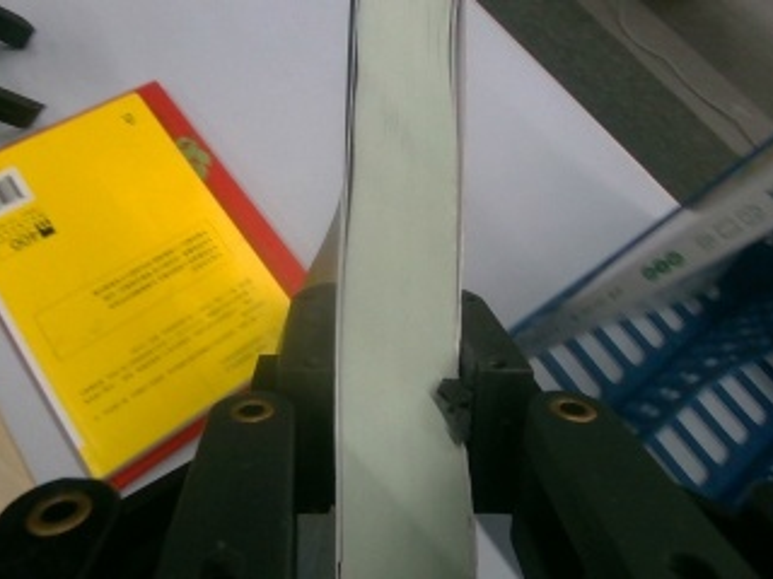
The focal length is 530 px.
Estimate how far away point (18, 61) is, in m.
0.408
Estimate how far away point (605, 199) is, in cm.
42.7
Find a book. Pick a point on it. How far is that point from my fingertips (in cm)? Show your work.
Where the fingertips would meet: at (376, 320), depth ≈ 11.2 cm
Book: at (134, 266), depth ≈ 32.2 cm
Forward = object depth - fingertip depth = 32.2 - 11.2 = 21.0 cm
Right of the fingertips ≈ -13.2 cm
Down from the fingertips ≈ -2.1 cm
Total distance = √(forward² + right² + down²) = √(21.0² + (-13.2)² + (-2.1)²) = 24.9 cm
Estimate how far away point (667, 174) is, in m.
1.352
